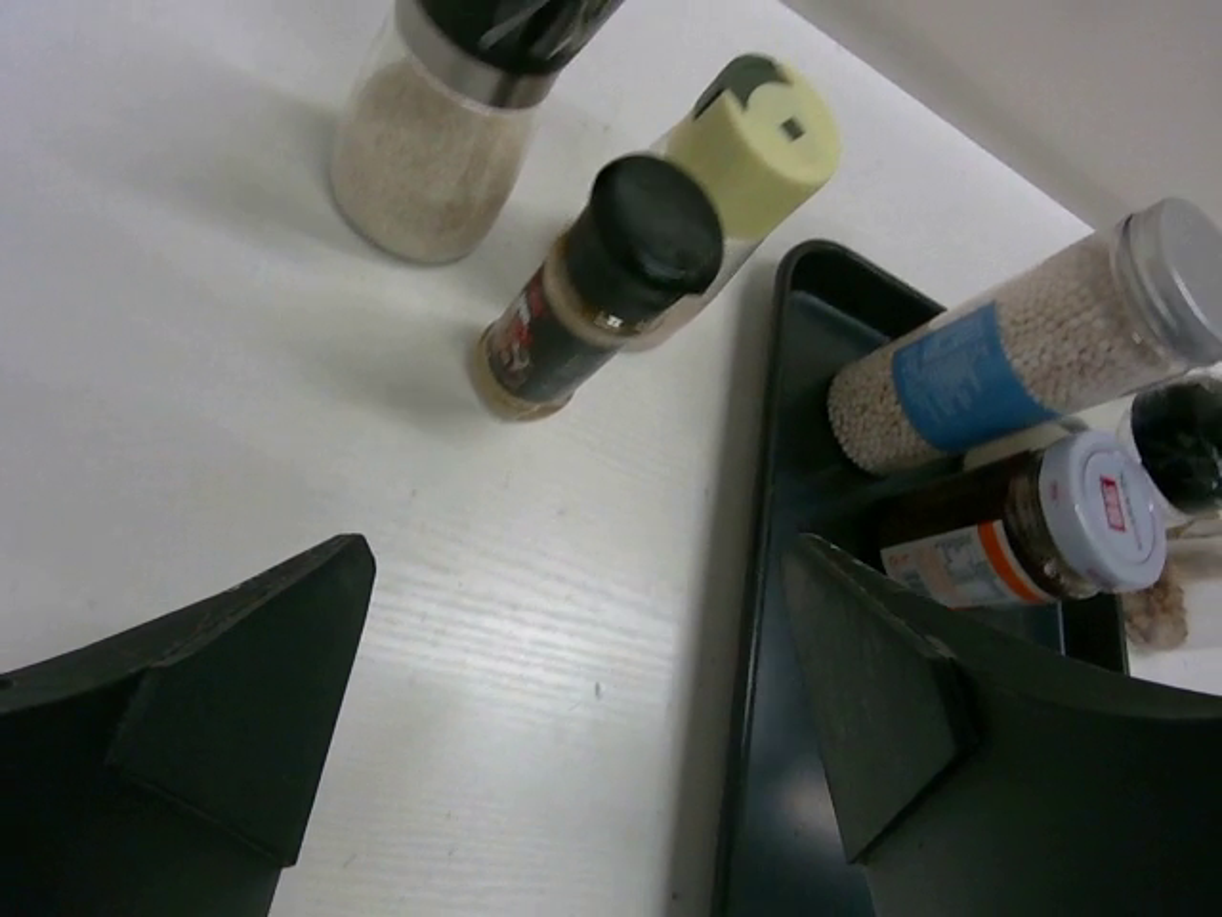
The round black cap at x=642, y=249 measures 3.9 cm across.
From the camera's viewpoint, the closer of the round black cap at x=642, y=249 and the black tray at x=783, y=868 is the round black cap.
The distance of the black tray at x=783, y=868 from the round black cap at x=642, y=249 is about 22.8 cm.
